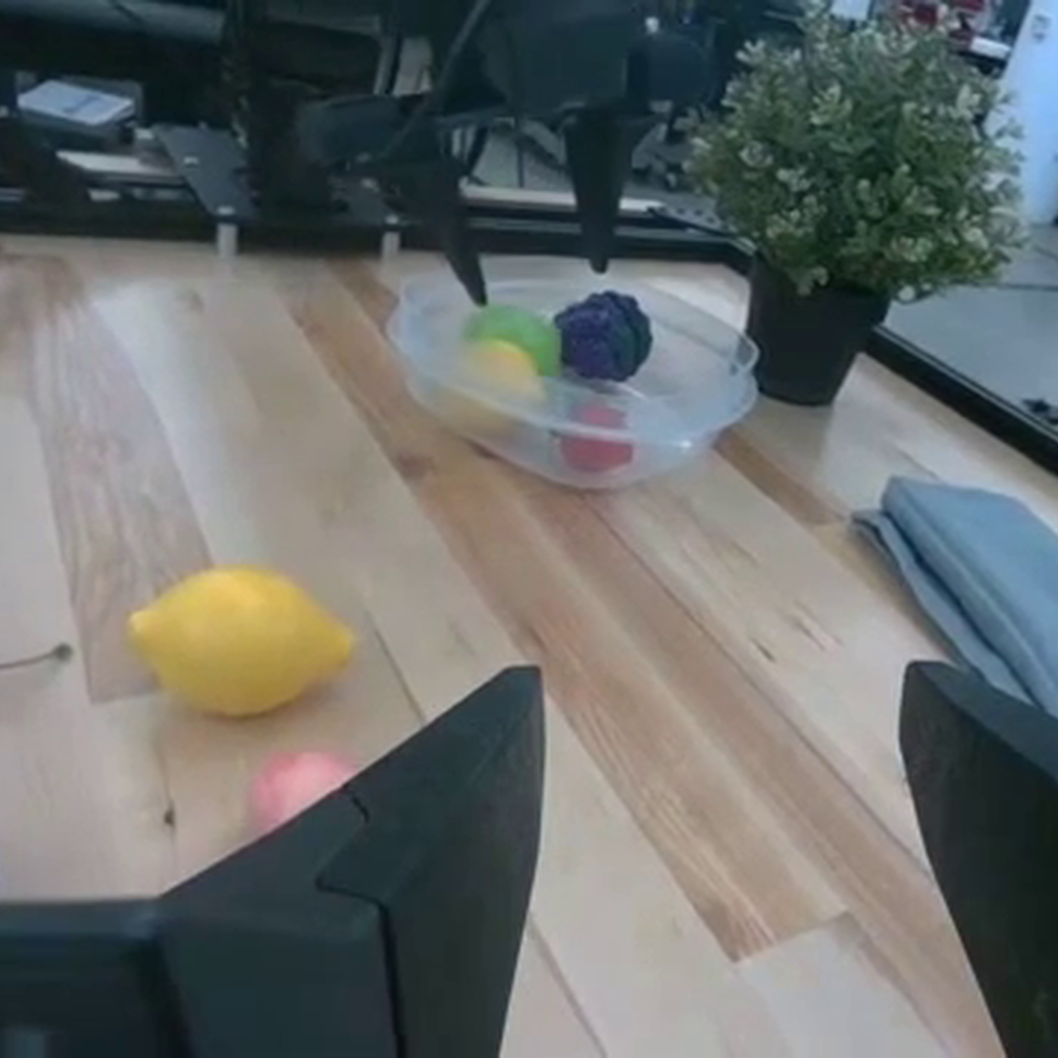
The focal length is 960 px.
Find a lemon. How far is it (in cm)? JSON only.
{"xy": [242, 645], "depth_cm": 26.6}
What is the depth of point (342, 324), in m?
0.542
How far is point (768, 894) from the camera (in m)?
0.274
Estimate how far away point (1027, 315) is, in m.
3.898
